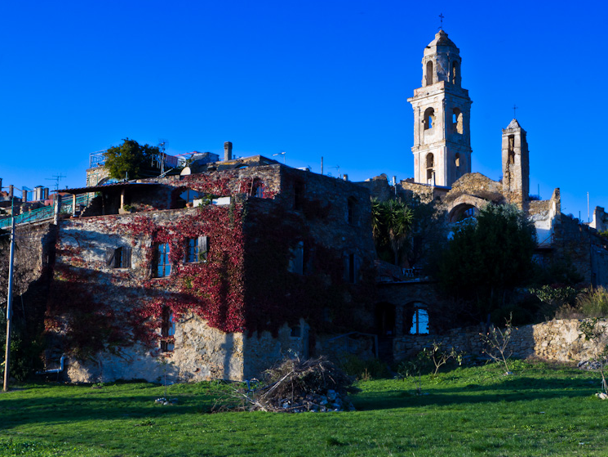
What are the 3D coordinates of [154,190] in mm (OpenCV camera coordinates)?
(-7839, -2015, 41656)

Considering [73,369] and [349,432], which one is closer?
[349,432]

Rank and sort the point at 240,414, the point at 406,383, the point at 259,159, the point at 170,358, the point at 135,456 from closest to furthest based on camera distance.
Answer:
the point at 135,456, the point at 240,414, the point at 406,383, the point at 170,358, the point at 259,159

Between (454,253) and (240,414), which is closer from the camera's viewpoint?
(240,414)

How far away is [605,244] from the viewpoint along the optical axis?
5544 cm

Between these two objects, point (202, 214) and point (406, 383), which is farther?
point (202, 214)

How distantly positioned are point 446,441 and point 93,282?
79.2 ft

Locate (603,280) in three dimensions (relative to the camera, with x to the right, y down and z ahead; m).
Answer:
(18.76, 3.23, 50.98)

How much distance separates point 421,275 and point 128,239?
16953 millimetres

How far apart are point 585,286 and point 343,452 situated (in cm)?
2941

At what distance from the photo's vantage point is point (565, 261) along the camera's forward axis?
47331 millimetres

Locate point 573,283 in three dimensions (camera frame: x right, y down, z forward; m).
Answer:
(14.37, 2.93, 43.36)

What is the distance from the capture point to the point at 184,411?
25.2 meters

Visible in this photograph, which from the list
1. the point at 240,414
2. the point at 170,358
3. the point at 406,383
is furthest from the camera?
the point at 170,358

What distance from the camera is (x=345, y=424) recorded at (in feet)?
66.7

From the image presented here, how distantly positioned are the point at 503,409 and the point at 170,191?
2374cm

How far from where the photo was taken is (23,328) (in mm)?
37347

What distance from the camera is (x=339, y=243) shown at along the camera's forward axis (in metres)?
39.9

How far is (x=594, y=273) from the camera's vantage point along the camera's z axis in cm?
5007

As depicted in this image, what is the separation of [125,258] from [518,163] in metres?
32.4

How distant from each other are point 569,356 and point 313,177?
47.7 ft

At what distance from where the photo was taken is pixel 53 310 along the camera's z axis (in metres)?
37.8

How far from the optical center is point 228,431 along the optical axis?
19900mm
